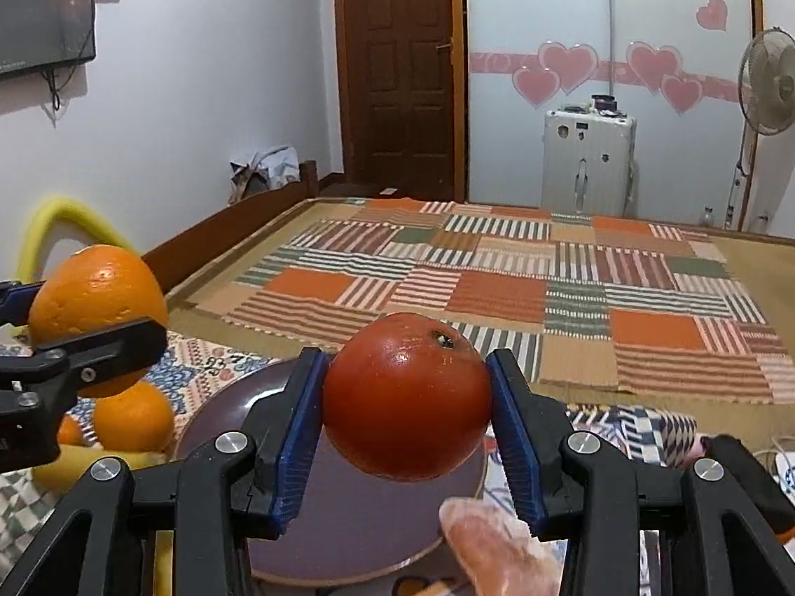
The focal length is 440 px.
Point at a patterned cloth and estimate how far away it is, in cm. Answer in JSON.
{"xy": [639, 308], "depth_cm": 74.3}
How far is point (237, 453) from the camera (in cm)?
7.3
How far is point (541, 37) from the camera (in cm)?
176.0
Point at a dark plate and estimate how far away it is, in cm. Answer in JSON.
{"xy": [358, 526], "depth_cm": 20.1}
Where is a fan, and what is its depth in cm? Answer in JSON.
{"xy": [759, 93], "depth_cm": 109.1}
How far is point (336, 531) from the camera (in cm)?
19.7
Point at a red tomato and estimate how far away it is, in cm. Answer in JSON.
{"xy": [405, 390], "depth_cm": 9.8}
